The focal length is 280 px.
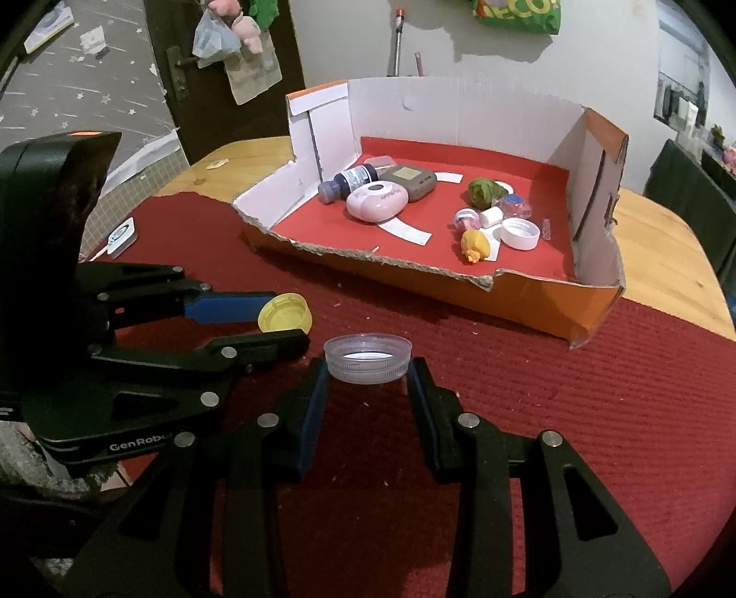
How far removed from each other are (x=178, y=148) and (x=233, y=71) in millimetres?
446

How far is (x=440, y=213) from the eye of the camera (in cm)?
24.2

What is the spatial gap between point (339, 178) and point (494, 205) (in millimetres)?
147

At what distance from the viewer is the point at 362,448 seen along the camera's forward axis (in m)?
0.125

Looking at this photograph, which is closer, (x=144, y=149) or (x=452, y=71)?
(x=144, y=149)

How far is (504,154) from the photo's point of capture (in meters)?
0.258

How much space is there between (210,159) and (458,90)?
20.64 inches

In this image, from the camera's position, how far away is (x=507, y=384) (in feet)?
0.445

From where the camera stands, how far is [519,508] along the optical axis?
91 millimetres

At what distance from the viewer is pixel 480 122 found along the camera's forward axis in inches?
9.77

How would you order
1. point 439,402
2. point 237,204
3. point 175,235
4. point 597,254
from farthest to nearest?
point 175,235 → point 237,204 → point 597,254 → point 439,402

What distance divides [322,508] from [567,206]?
0.320m

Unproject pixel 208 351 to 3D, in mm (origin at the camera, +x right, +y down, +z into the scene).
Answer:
(-68, 25, 108)

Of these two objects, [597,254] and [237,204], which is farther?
[237,204]

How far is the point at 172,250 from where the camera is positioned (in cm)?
27.1

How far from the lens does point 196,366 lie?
93 mm

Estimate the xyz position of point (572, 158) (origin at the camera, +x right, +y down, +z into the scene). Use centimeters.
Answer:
(21.5, -14.0, 21.2)
